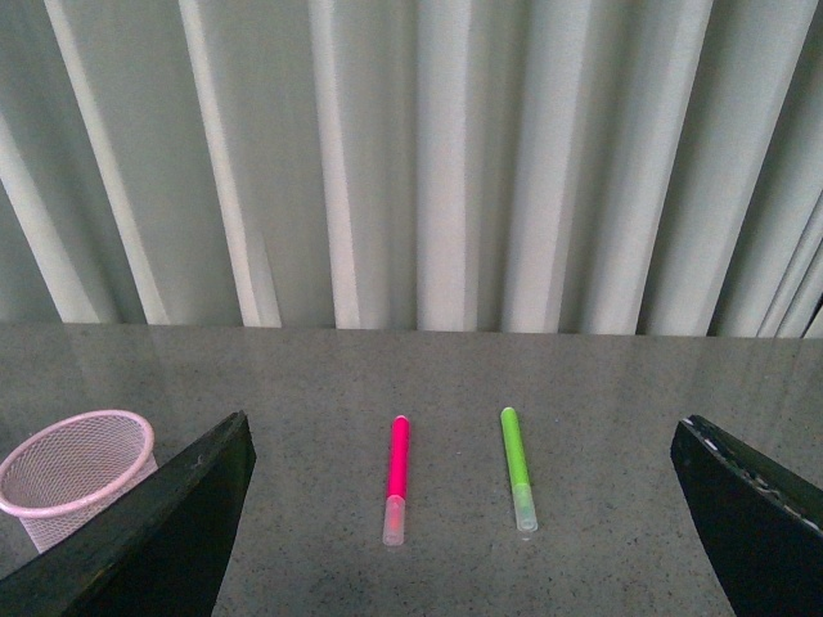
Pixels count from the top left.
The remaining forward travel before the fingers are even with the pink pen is 23.6cm.
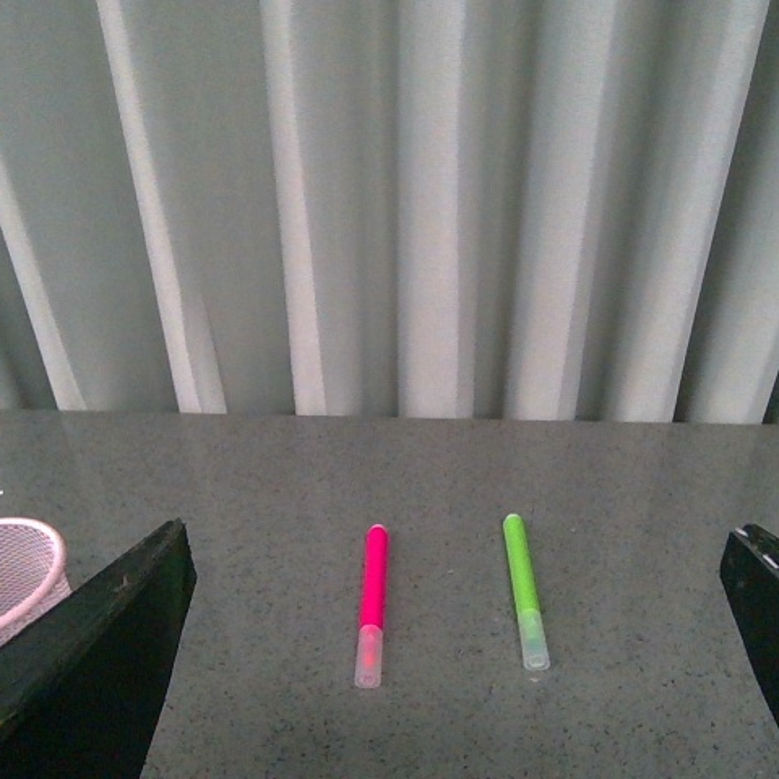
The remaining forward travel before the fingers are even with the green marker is 23.8cm.
